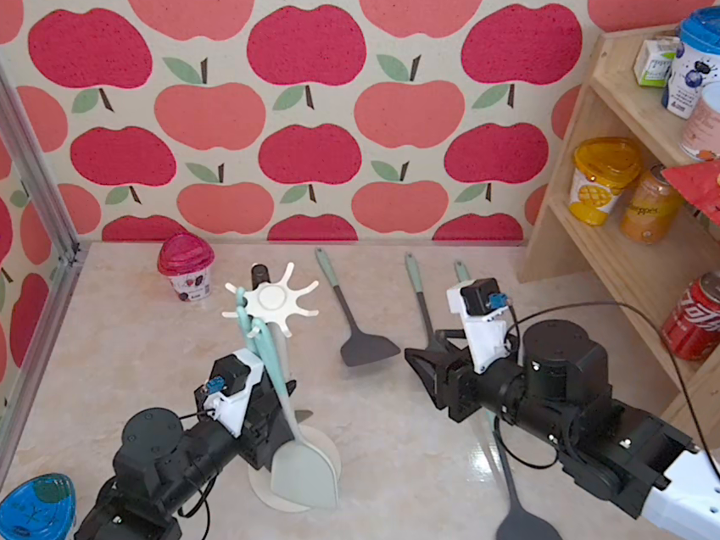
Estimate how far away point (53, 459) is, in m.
0.95
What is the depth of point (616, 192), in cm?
90.1
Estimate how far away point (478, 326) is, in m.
0.63
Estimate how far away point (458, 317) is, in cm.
63.7
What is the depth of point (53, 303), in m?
1.21
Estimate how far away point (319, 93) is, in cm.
103.3
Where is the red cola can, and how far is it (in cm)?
(700, 320), 73.9 cm
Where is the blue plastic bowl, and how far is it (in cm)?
(37, 512), 79.2 cm
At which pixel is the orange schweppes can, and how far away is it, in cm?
(650, 209), 88.4 cm
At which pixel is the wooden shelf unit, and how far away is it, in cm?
(717, 328), 73.5 cm
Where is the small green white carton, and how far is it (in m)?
(656, 55), 0.795 m
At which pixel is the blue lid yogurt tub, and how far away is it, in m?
(715, 45), 0.706 m
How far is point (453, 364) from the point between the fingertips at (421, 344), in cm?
8.9
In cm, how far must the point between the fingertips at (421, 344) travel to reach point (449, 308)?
10.3
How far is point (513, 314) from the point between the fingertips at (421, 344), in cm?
15.3
